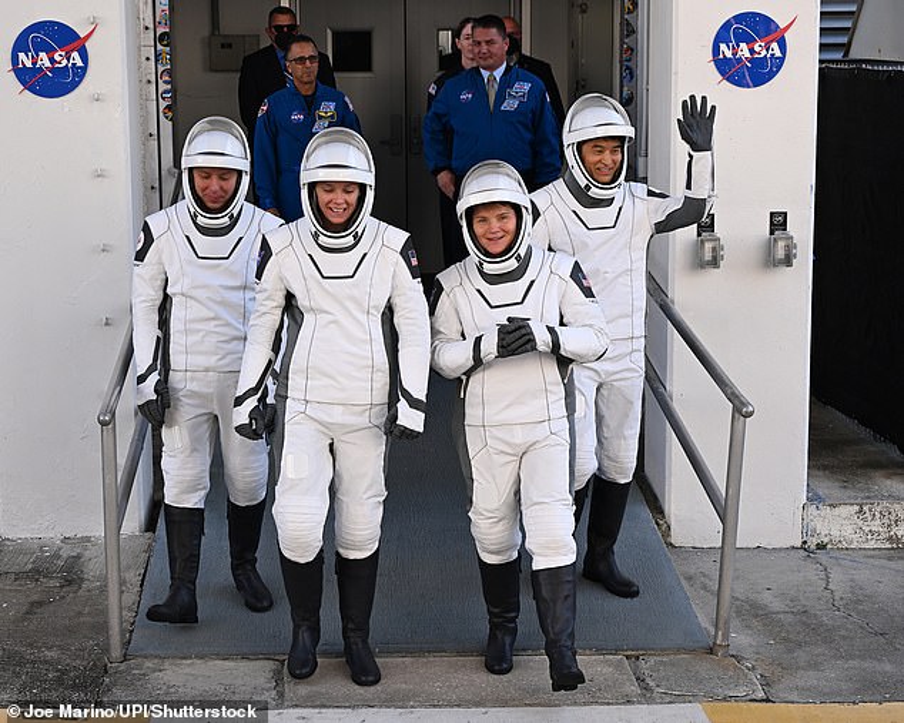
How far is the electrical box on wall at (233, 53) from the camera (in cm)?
982.0
